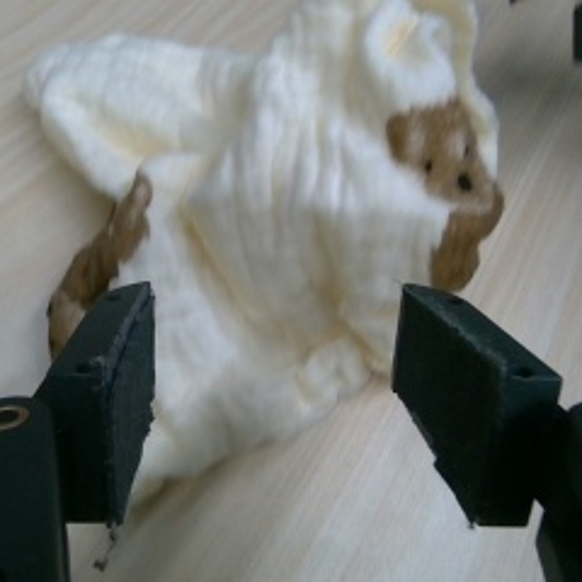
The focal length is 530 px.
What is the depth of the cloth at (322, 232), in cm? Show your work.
True size ~ 11.3 cm
Edge pixels: (62, 279), (501, 201)
Size in the image = sqrt((501 - 62)**2 + (279 - 201)**2) = 446 px
Distance from the camera = focal length * true size / size in the image = 530 * 11.3 / 446 = 13.4 cm
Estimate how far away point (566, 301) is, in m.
0.203
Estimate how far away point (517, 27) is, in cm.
29.8
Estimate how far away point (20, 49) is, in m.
0.219
